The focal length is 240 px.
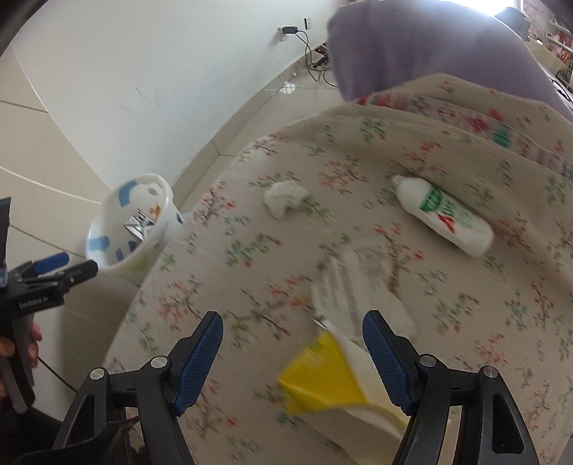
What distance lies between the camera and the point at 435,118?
16.5 centimetres

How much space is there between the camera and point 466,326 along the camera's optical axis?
15.1 centimetres

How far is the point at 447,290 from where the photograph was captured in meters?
0.172

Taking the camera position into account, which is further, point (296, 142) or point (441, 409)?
point (296, 142)

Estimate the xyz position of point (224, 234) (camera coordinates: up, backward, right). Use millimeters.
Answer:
(-2, -241, -64)

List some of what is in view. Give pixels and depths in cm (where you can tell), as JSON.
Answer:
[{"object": "clear wrapper", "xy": [353, 290]}, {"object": "floral couch cover", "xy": [484, 329], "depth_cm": 14.4}, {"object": "white tube", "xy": [442, 216], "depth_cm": 18.5}, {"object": "purple blanket", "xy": [407, 38]}, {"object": "yellow-and-white packet", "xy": [330, 382]}, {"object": "crumpled tissue", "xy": [284, 197], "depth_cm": 22.8}]

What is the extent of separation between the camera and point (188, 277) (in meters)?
0.222

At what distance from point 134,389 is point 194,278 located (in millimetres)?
170

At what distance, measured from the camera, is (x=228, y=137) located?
86.5 cm

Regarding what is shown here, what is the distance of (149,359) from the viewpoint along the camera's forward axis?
182 mm

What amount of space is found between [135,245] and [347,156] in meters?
0.449

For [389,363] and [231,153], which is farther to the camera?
[231,153]

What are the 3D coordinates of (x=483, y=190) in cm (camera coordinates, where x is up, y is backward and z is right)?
(4.2, -15.5, 17.5)

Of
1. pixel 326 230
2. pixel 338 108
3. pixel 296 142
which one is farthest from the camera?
pixel 296 142

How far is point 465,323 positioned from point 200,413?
0.817 ft

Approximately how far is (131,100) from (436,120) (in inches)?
25.95

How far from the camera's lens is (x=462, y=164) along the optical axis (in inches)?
6.31

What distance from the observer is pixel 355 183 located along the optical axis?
247 millimetres
